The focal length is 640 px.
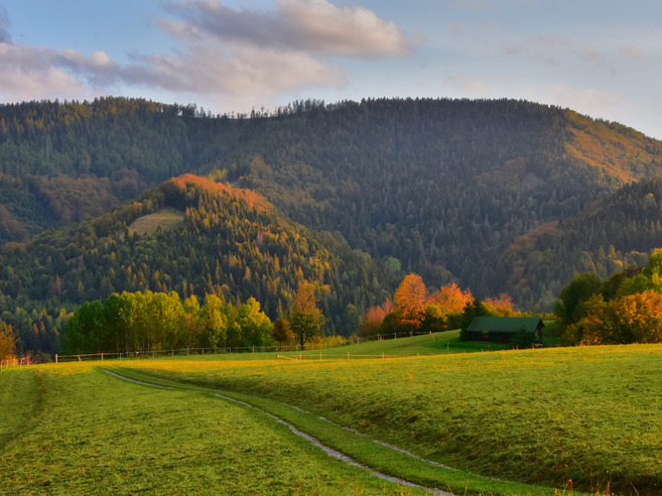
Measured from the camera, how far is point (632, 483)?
22467 millimetres

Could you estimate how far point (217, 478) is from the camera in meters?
25.7

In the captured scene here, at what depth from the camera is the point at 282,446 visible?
3065cm

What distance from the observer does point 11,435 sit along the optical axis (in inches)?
1640

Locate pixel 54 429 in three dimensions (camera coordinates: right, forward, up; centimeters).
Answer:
(-1731, 3990, -1134)

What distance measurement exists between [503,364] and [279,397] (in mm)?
20923

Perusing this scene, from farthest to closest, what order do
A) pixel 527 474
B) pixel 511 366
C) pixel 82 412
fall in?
pixel 511 366, pixel 82 412, pixel 527 474

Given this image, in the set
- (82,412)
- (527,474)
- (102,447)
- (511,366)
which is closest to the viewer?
(527,474)

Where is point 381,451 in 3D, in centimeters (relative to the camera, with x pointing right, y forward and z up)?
(234, 2977, -945)

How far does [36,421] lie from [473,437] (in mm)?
31184

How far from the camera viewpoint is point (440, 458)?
2841 cm

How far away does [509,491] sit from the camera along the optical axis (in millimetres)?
22372

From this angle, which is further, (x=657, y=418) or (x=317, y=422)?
(x=317, y=422)

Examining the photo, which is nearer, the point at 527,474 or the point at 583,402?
the point at 527,474

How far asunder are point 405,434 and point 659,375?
18951mm

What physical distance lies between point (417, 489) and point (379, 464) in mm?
4224

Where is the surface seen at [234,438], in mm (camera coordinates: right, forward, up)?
(-4894, 32553, -9716)

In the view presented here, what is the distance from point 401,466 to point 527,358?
126 ft

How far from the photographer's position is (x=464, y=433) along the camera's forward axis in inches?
1195

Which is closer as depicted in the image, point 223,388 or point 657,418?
point 657,418

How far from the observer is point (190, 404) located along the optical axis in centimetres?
4523

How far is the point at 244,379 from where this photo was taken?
59.4m

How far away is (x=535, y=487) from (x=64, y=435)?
27.2 m
